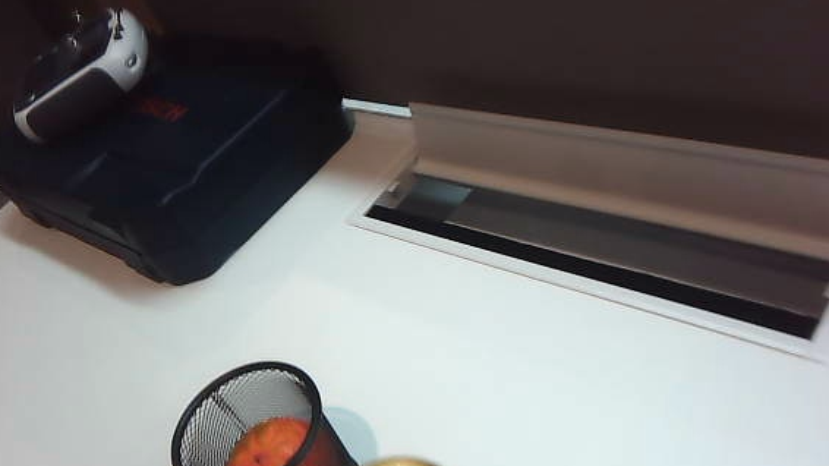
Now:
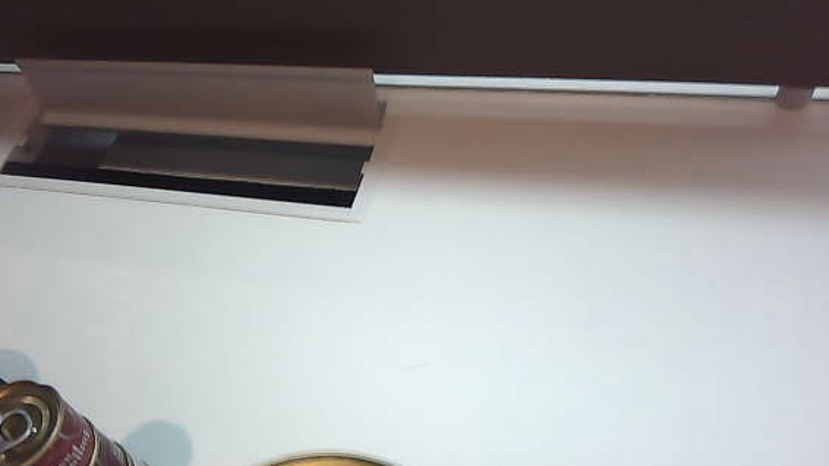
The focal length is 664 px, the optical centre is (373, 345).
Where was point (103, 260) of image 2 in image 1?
[464, 334]
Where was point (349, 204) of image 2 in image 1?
[807, 334]
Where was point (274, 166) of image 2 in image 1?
[694, 263]
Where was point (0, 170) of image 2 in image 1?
[366, 213]
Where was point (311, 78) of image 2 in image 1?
[781, 166]
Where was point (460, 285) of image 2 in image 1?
out of view
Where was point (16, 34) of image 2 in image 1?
[414, 78]
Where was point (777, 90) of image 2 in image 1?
out of view
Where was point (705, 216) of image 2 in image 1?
out of view
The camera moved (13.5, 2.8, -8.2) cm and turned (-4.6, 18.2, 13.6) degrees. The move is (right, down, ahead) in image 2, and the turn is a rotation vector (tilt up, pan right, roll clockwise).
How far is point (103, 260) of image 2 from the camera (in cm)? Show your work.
Same point in image 1: (464, 334)
Lens distortion: small
With the camera's turn undone = (464, 334) rotated by (4.6, -18.2, -13.6) degrees = (241, 284)
Parallax in x = 241 - 103 = 138 px
Pixels from centre = 241 - 373 = -132 px
Depth = (focal length * move right - pixels from centre * move ahead) / parallax = (664 * 13.5 - (-132) * (-8.2)) / 138 = (8964 - 1082.4) / 138 = 7881.6 / 138 = 57.1 cm
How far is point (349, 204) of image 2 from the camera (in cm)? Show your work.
Same point in image 1: (807, 334)
Lens distortion: small
With the camera's turn undone = (807, 334) rotated by (4.6, -18.2, -13.6) degrees = (536, 219)
Parallax in x = 536 - 349 = 187 px
Pixels from centre = 536 - 373 = 163 px
Depth = (focal length * move right - pixels from centre * move ahead) / parallax = (664 * 13.5 - 163 * (-8.2)) / 187 = (8964 - (-1336.6)) / 187 = 10300.6 / 187 = 55.1 cm
